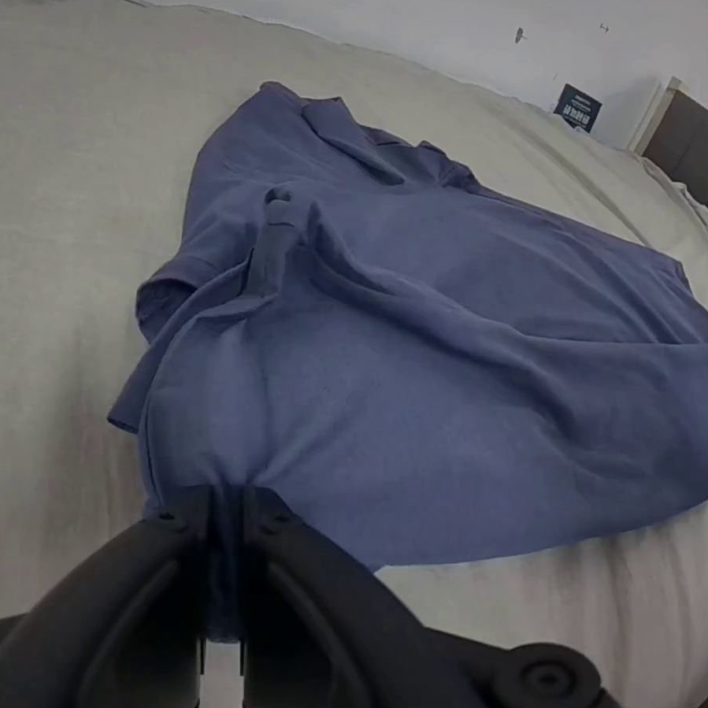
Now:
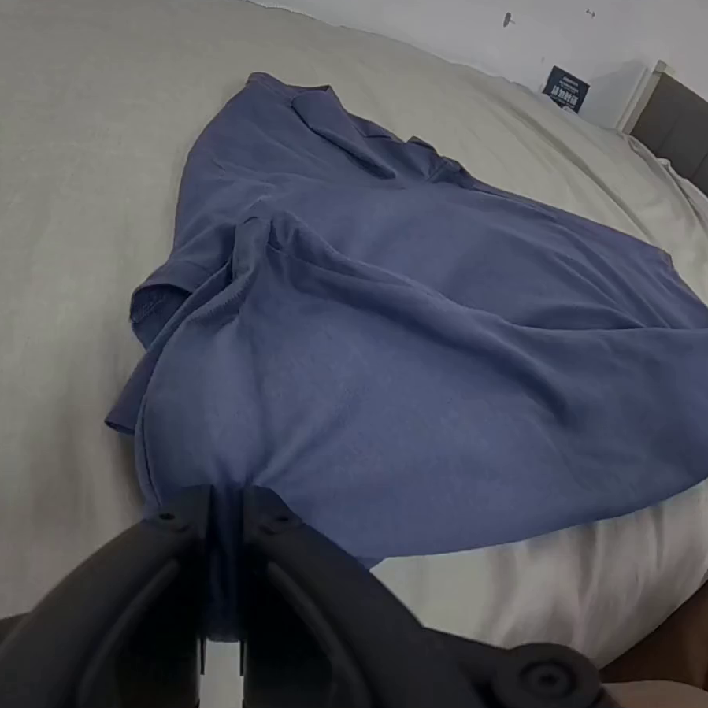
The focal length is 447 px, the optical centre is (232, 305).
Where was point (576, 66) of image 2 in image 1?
[589, 84]
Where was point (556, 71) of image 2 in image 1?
[568, 89]
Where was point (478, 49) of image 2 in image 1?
[487, 66]
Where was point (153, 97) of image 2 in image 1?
[125, 146]
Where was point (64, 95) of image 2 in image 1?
[17, 147]
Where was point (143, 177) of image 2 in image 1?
[103, 274]
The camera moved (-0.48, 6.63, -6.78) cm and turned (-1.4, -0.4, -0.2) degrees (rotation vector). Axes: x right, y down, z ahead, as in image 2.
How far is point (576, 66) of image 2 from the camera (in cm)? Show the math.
In image 1: (589, 84)
Lens distortion: too large to triangulate
Depth by eye ≈ 98.6 cm
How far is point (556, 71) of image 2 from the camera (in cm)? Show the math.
In image 1: (568, 89)
Lens distortion: too large to triangulate
Depth by eye ≈ 101.2 cm
